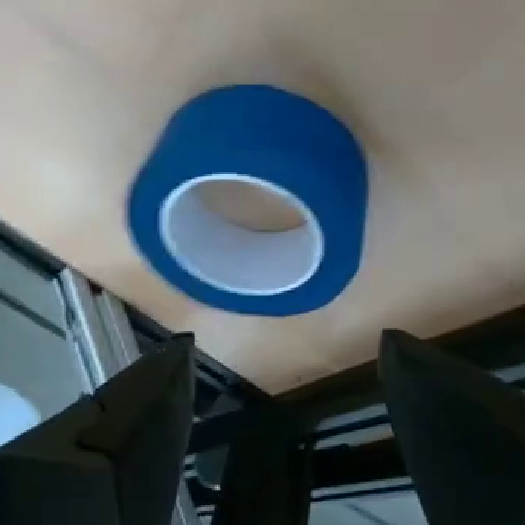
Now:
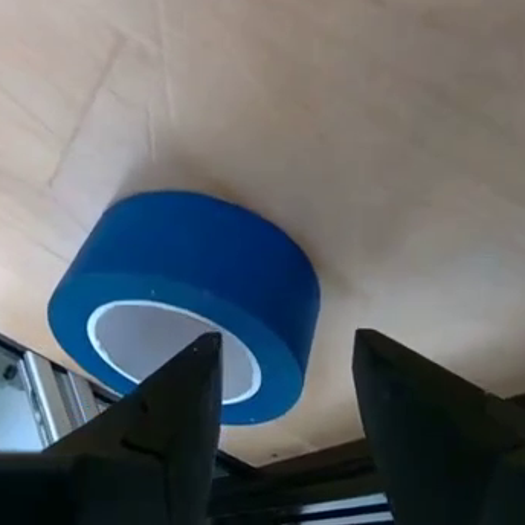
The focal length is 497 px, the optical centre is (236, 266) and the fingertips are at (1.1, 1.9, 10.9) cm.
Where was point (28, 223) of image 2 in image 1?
[111, 115]
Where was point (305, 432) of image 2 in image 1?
[331, 351]
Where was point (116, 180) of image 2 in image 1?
[205, 67]
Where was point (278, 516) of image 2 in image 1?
[296, 436]
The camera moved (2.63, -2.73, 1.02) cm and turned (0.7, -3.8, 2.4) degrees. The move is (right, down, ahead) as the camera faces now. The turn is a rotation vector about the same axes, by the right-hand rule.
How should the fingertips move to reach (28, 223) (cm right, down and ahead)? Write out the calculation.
Same point in image 1: (111, 115)
Lens distortion: small
Corrected for the turn = (111, 115) rotated by (-0.7, 3.8, -2.4) degrees = (140, 128)
Shift in x = 140 - 28 = 112 px
Pixels from centre = 140 - 236 = -96 px
Depth = (focal length · move right - pixels from centre · move ahead) / shift = (497 · 2.63 - (-96) · 1.02) / 112 = (1307.11 - (-97.92)) / 112 = 1405.03 / 112 = 12.5 cm
Right of the camera = (x - centre x) · depth / focal length = (28 - 236) · 12.5 / 497 = -5.2 cm
Down from the camera = (y - centre y) · depth / focal length = (223 - 266) · 12.5 / 497 = -1.1 cm
Offset = (right, down, depth) - fingertips = (-5.2, -1.1, 12.5) - (1.1, 1.9, 10.9) = (-6.3, -3.0, 1.6) cm
Between the fingers? no
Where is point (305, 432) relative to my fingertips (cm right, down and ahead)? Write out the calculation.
Same point in image 1: (331, 351)
Lens distortion: small
Corrected for the turn = (331, 351) rotated by (-0.7, 3.8, -2.4) degrees = (370, 354)
Shift in y = 354 - 432 = -78 px
Pixels from centre = 354 - 266 = 88 px
Depth = (focal length · move down - pixels from centre · move ahead) / shift = (497 · (-2.73) - 88 · 1.02) / (-78) = (-1356.81 - 89.76) / (-78) = -1446.57 / (-78) = 18.5 cm
Right of the camera = (x - centre x) · depth / focal length = (305 - 236) · 18.5 / 497 = 2.6 cm
Down from the camera = (y - centre y) · depth / focal length = (432 - 266) · 18.5 / 497 = 6.2 cm
Offset = (right, down, depth) - fingertips = (2.6, 6.2, 18.5) - (1.1, 1.9, 10.9) = (1.5, 4.3, 7.6) cm
Between the fingers? no
